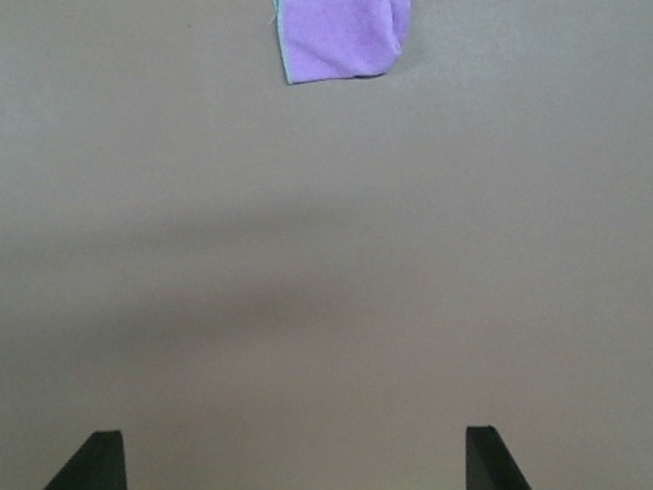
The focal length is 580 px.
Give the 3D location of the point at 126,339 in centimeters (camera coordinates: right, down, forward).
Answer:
(-22.5, 10.6, 65.9)

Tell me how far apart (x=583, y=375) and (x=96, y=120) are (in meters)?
0.599

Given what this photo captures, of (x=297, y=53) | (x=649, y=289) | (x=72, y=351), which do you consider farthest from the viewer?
(x=72, y=351)

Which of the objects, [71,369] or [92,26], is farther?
[71,369]

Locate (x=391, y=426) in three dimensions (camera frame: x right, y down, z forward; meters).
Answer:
(0.075, 0.207, 0.670)

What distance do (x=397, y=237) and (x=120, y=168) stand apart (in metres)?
0.304

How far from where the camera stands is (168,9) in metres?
0.582

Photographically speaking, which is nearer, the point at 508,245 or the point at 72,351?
the point at 508,245

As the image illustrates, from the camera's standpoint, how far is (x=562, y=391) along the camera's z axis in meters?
0.652

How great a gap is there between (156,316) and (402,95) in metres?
0.360

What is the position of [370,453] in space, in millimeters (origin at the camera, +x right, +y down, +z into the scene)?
(52, 241, 679)

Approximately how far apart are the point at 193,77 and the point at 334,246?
23.0cm

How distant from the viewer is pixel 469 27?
0.573 meters

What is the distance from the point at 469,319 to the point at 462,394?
8.9cm

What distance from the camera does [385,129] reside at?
1.961 ft

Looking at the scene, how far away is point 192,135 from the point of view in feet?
1.992

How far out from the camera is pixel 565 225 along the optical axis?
611mm

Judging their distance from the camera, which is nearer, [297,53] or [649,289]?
[297,53]

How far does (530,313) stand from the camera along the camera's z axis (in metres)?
0.634

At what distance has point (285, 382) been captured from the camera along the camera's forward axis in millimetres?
663

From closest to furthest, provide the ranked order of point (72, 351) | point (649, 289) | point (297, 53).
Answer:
point (297, 53)
point (649, 289)
point (72, 351)

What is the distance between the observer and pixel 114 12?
0.585 m

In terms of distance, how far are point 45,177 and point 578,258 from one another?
58.0cm
